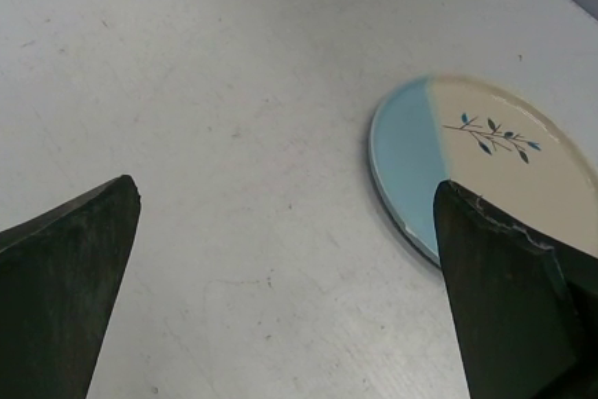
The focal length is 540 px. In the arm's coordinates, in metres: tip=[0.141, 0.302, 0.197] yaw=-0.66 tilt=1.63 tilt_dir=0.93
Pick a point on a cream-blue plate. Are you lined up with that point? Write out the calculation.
Cream-blue plate: at (492, 160)
Where the gripper would land if lowered straight down: (205, 392)
Gap right in the image ≈ 0.207 m
Gap up in the image ≈ 0.192 m
Image right, in the arm's axes = (cos(yaw), sin(yaw)) = (cos(-0.66), sin(-0.66)) = (0.790, -0.613)
Image up, in the arm's axes = (-sin(yaw), cos(yaw)) = (0.613, 0.790)
Move = gap right × image right + gap up × image up = 0.207 × (0.790, -0.613) + 0.192 × (0.613, 0.790) = (0.281, 0.025) m
New position = tip + move = (0.141, 0.302) + (0.281, 0.025) = (0.422, 0.327) m
Length of the move = √(0.281² + 0.025²) = 0.282 m
Lined up (within 0.02 m)? 0.282 ≥ 0.02, so no
